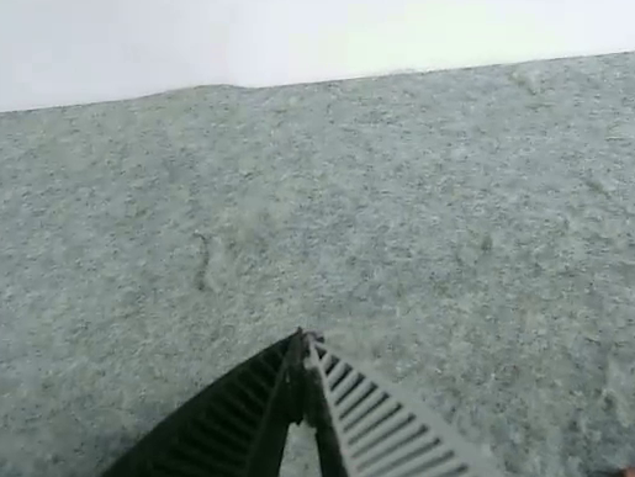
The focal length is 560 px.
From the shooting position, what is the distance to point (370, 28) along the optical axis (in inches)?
16.10

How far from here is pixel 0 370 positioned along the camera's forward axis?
252 mm

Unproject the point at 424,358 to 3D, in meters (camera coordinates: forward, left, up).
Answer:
(0.228, -0.045, -0.050)

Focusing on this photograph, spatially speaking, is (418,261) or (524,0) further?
(524,0)

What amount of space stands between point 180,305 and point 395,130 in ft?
0.601

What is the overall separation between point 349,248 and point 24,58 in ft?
1.035

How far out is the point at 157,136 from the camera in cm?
39.5

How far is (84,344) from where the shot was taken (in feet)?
0.844

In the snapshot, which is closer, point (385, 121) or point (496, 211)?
point (496, 211)

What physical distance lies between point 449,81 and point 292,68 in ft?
0.387

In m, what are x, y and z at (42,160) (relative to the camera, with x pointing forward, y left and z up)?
(0.389, 0.189, 0.053)

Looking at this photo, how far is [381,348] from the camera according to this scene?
9.25 inches

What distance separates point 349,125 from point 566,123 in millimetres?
136

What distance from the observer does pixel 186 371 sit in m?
0.238

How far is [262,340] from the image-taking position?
24.5 centimetres

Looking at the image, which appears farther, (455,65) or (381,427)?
(455,65)

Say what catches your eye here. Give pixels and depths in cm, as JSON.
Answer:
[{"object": "pale wall", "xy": [302, 15], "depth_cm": 40.4}]

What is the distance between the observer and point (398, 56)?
1.381ft
